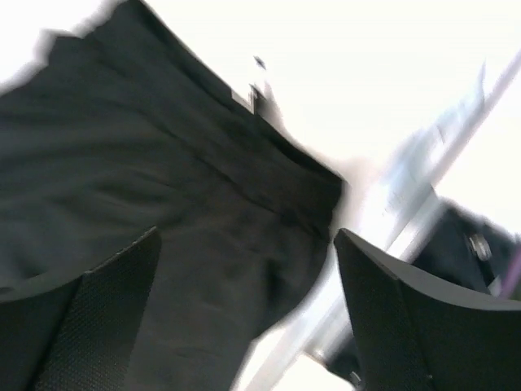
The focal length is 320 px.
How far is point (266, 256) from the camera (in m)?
0.298
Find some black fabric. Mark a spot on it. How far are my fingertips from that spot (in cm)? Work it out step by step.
Where the fingertips would meet: at (247, 235), depth ≈ 14.9 cm
Black fabric: at (162, 186), depth ≈ 29.4 cm
Ahead = object depth - fingertip depth = 29.4 - 14.9 = 14.5 cm
Right of the fingertips ≈ -8.5 cm
Down from the fingertips ≈ -2.9 cm
Total distance = √(ahead² + right² + down²) = √(14.5² + (-8.5)² + (-2.9)²) = 17.1 cm
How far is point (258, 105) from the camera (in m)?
0.254
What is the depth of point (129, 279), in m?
0.117
